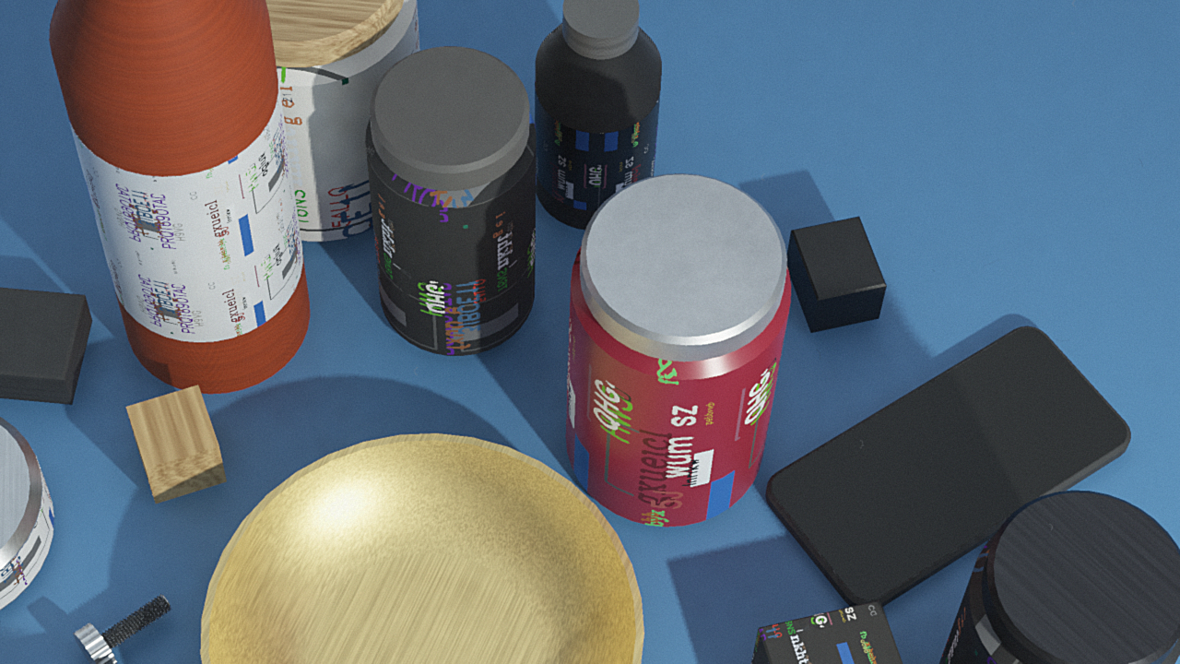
Q: How much distance separates the camera from the phone at [946, 467]? [inches] Format: JSON
A: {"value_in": 36.9}
Q: What's the range from the camera to the jar at [674, 348]? [inches] Format: JSON
A: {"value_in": 32.1}
Q: Please report the distance between the lens and the bolt at [119, 632]. [inches] Format: JSON
A: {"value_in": 34.9}
